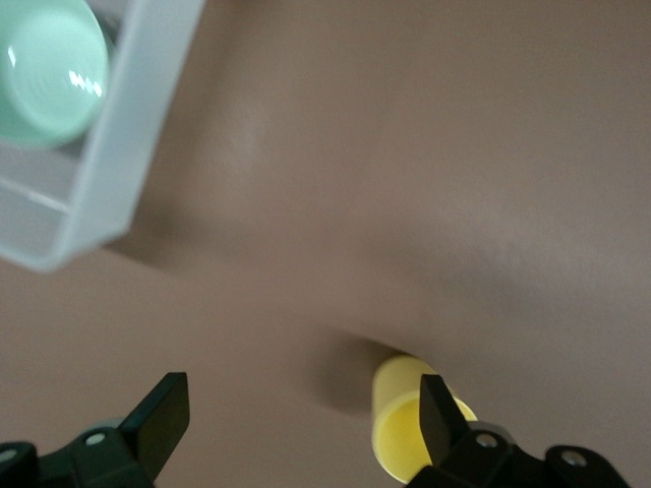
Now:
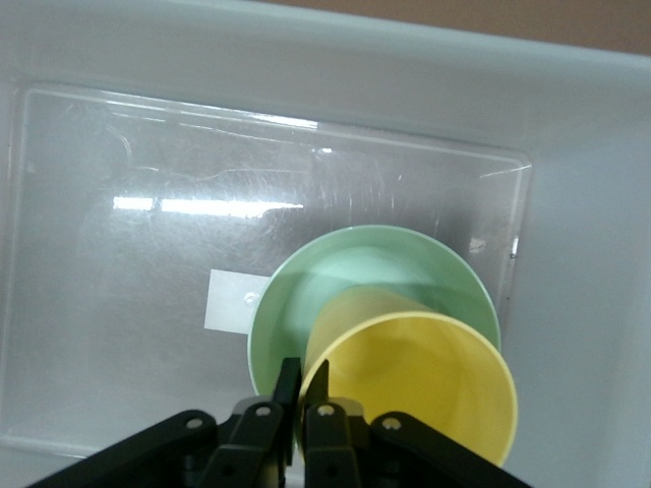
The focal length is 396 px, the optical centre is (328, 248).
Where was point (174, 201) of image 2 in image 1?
out of view
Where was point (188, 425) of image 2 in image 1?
on the gripper
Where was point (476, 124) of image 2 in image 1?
out of view
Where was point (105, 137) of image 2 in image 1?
out of view
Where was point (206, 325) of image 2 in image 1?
out of view
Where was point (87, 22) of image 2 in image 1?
out of view
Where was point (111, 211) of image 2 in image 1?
out of view
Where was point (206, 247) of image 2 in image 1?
out of view
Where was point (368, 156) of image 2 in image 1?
out of view
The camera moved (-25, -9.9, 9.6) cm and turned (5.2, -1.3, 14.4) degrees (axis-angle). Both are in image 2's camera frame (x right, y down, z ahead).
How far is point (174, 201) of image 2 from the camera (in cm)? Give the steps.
Same point in image 1: out of view, so can't triangulate
Depth by eye ≈ 22.6 cm
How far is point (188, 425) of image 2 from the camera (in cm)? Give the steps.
Same point in image 1: it moves with the camera, so can't triangulate
Depth by eye ≈ 10.8 cm
